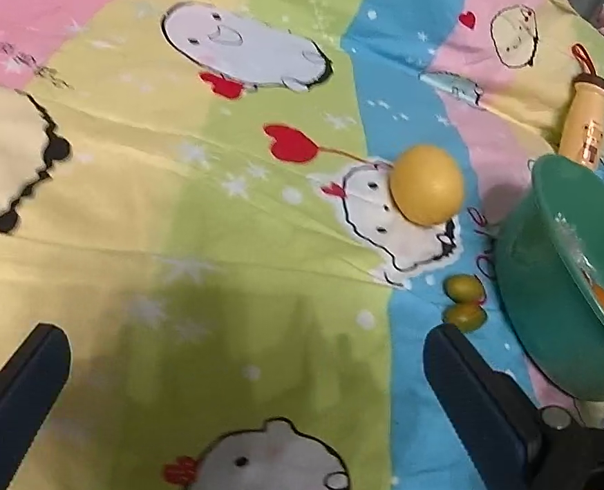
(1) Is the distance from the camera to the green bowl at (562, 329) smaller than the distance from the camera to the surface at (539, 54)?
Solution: yes
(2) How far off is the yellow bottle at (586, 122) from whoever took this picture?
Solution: 49.9 cm
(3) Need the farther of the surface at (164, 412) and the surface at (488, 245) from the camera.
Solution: the surface at (488, 245)
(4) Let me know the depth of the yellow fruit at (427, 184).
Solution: 27.2 cm
